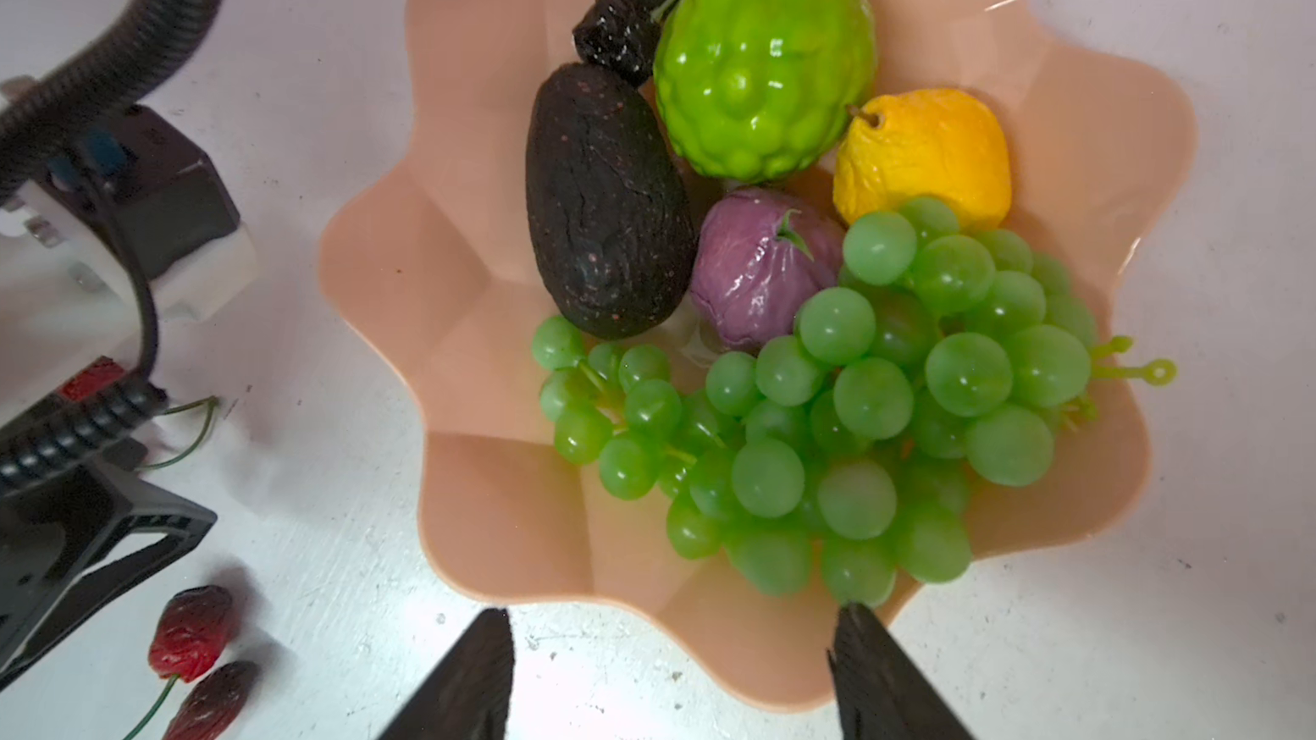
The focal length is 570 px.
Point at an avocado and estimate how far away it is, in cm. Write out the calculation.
Pixel: (606, 200)
Edges: (567, 64), (639, 331)
Apparent span = √((639 − 567)² + (331 − 64)²) = 277 px
Real span ≈ 8.7 cm
Depth = focal length × real span ÷ apparent span = 570 × 8.7 ÷ 277 = 17.9 cm
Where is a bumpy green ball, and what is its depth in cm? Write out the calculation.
Pixel: (765, 63)
Edges: (662, 38), (872, 82)
Apparent span = √((872 − 662)² + (82 − 38)²) = 215 px
Real span ≈ 6.5 cm
Depth = focal length × real span ÷ apparent span = 570 × 6.5 ÷ 215 = 17.2 cm
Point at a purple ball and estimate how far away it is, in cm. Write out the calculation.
Pixel: (759, 270)
Edges: (705, 319), (810, 206)
Apparent span = √((810 − 705)² + (319 − 206)²) = 154 px
Real span ≈ 4.7 cm
Depth = focal length × real span ÷ apparent span = 570 × 4.7 ÷ 154 = 17.4 cm
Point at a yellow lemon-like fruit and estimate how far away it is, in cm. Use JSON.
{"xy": [922, 143], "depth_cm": 15.8}
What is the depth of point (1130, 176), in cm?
16.1
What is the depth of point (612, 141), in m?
0.183
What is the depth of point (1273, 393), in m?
0.200
